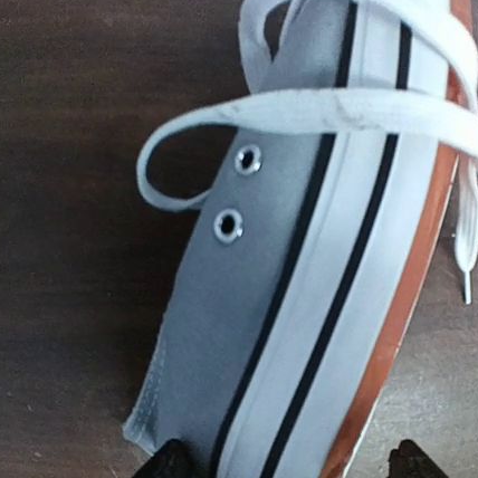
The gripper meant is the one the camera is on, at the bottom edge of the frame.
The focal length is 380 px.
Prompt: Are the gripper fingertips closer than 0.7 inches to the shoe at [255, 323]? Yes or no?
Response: No

